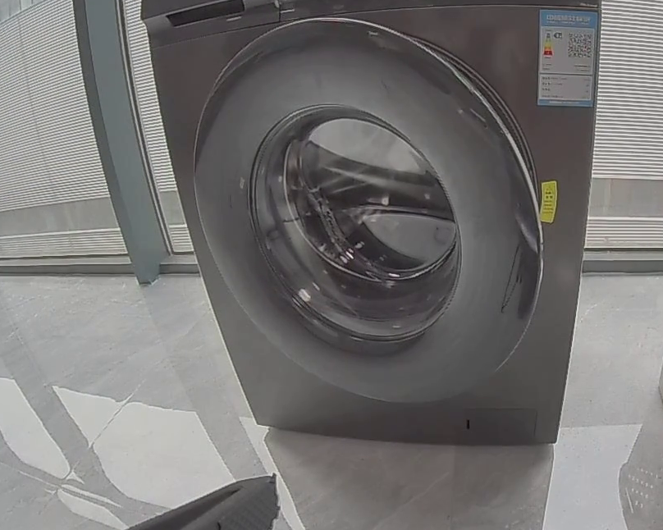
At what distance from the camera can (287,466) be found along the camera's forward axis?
30.69 inches

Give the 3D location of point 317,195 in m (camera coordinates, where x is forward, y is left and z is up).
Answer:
(0.610, 0.022, 0.097)

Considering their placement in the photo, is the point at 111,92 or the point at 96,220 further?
the point at 96,220

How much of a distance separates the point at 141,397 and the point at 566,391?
0.997 m

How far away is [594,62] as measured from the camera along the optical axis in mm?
387

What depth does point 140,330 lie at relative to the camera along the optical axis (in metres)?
1.341

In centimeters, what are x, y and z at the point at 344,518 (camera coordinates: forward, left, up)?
(65.5, -0.1, -41.8)

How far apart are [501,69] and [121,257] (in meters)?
1.774

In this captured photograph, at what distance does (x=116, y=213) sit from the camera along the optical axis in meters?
1.548

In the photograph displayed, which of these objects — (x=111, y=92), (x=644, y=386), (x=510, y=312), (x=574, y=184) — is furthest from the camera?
(x=111, y=92)

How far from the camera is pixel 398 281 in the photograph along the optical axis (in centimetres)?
62.8

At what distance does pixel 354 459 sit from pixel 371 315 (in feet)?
1.018

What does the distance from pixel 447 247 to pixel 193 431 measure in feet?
2.264

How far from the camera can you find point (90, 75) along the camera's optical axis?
4.365ft

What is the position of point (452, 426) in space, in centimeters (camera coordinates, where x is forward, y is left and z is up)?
(70.3, -20.1, -28.6)

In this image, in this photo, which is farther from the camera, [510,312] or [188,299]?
[188,299]

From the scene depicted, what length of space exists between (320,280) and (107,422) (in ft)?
2.311

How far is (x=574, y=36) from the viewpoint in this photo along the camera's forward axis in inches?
15.05

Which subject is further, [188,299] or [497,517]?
[188,299]

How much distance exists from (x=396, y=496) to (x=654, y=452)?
0.480 m

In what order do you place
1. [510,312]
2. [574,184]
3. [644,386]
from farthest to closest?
[644,386] → [510,312] → [574,184]

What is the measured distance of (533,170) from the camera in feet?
1.525

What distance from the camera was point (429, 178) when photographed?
53.2 cm
